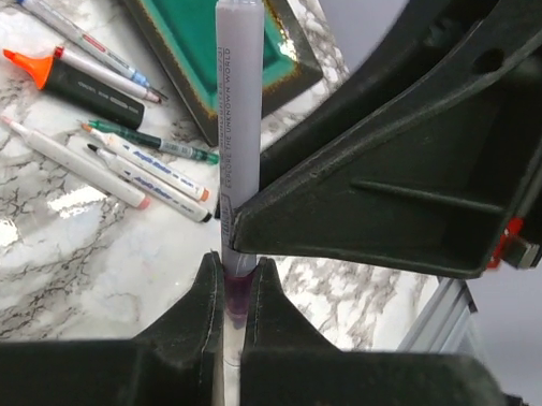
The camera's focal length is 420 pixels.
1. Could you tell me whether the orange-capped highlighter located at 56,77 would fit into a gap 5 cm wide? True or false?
true
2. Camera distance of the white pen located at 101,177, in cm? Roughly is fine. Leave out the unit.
30
